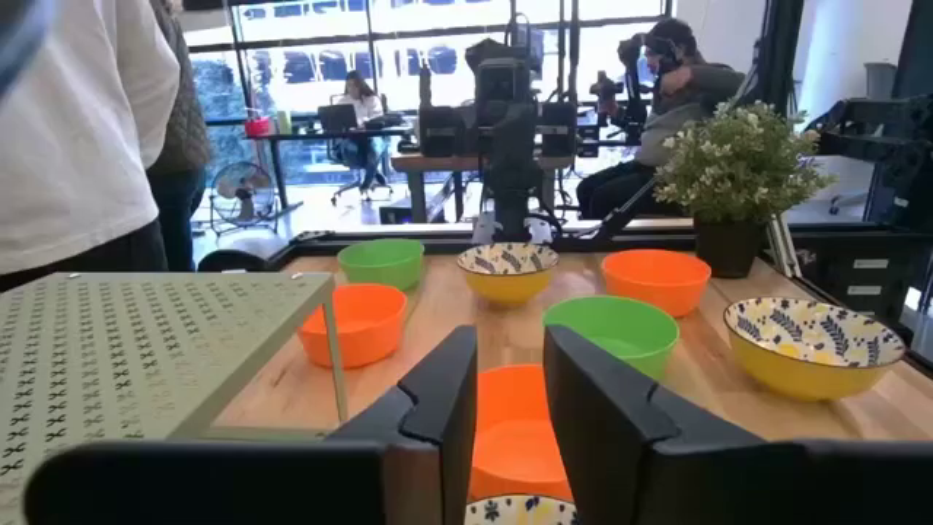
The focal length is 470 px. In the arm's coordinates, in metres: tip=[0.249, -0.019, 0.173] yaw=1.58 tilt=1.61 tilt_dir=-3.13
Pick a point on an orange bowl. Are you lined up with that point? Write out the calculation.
Orange bowl: pixel (368, 304)
Going straight down, the gripper lands: below the picture
Error right in the picture: about -0.141 m
Error up in the picture: about 0.399 m
Picture right, in the arm's axes = (cos(yaw), sin(yaw)) = (cos(1.58), sin(1.58)) = (-0.009, 1.000)
Picture up, in the arm's axes = (-sin(yaw), cos(yaw)) = (-1.000, -0.009)
Move = error right * picture right + error up * picture up = -0.141 * (-0.009, 1.000) + 0.399 * (-1.000, -0.009) = (-0.398, -0.145) m
New position = tip + move = (0.249, -0.019) + (-0.398, -0.145) = (-0.149, -0.164) m
Distance to move = sqrt((-0.398)^2 + (-0.145)^2) = 0.424 m
Lined up (within 0.02 m)? 0.424 >= 0.02, so no
